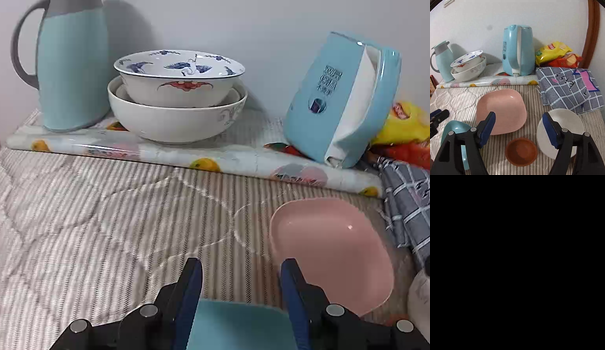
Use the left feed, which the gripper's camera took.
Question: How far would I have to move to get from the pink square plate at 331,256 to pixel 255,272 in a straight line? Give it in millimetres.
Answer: ~98 mm

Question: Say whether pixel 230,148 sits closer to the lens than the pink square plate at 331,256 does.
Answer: no

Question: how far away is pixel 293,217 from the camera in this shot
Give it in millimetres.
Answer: ~263 mm

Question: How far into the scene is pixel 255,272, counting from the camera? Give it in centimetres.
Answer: ~22.0 cm

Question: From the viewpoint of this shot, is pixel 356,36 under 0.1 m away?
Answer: no

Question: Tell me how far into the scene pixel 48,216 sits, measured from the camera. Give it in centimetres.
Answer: ~22.7 cm

